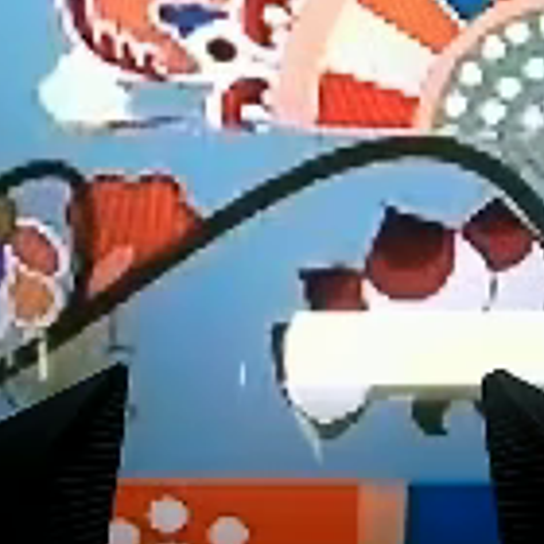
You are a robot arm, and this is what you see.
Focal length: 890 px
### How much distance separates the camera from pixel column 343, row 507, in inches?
~12.6 in.

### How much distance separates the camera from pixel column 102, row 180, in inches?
~11.1 in.

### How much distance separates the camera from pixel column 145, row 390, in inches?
~11.9 in.

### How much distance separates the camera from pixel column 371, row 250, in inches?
~11.7 in.

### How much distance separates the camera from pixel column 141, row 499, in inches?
~12.3 in.

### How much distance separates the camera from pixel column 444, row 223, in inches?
~11.7 in.

